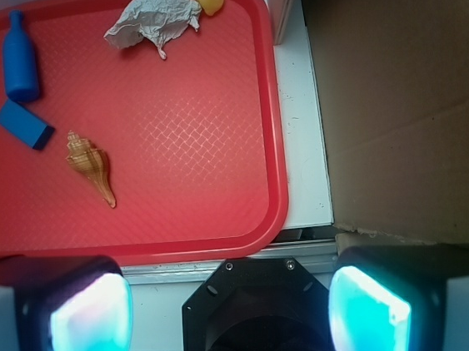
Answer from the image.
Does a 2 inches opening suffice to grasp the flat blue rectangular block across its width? yes
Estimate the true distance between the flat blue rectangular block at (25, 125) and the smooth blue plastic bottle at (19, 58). approx. 3.0 inches
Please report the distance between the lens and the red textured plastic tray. approx. 11.5 inches
